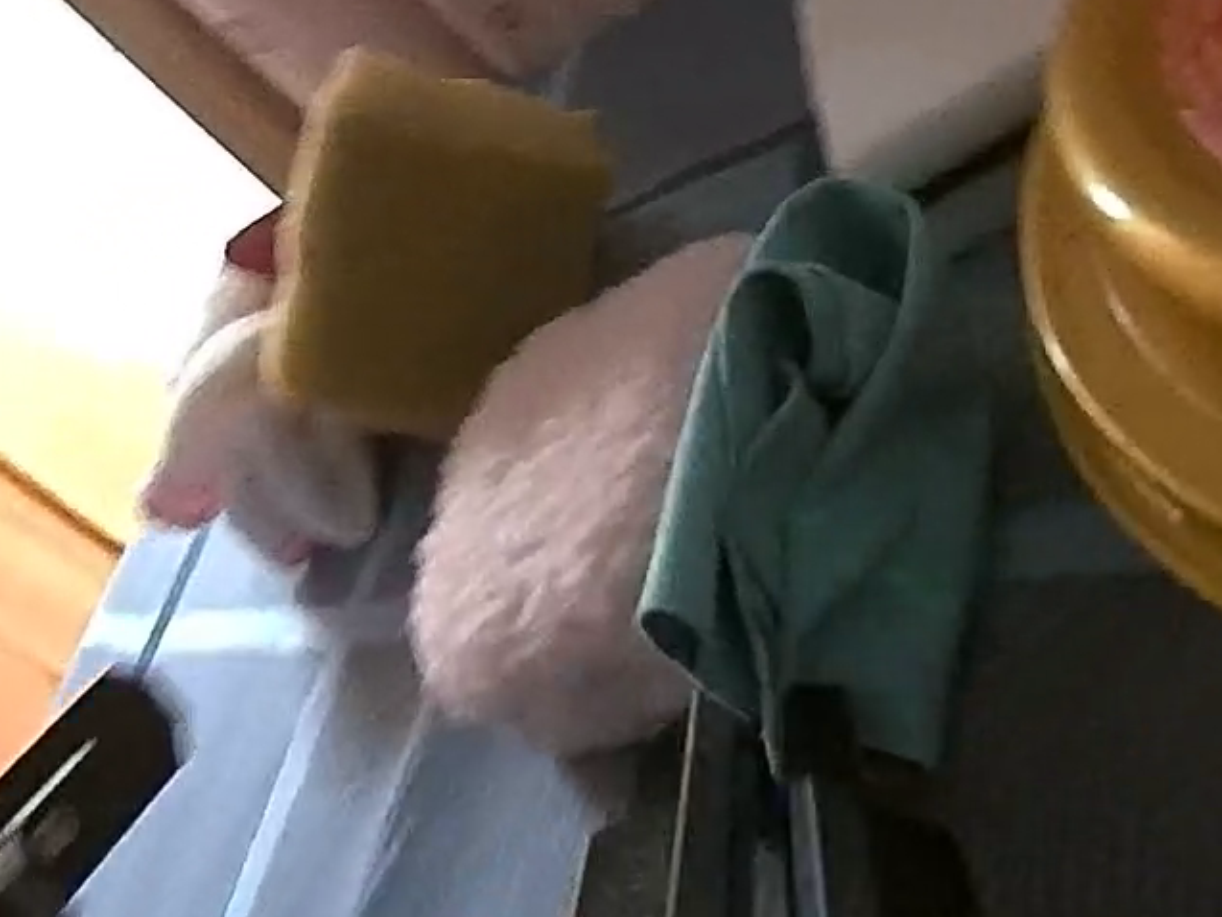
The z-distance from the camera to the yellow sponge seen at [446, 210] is 19.5 cm.
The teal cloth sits 12.3 cm from the camera.
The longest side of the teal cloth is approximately 5.7 cm.
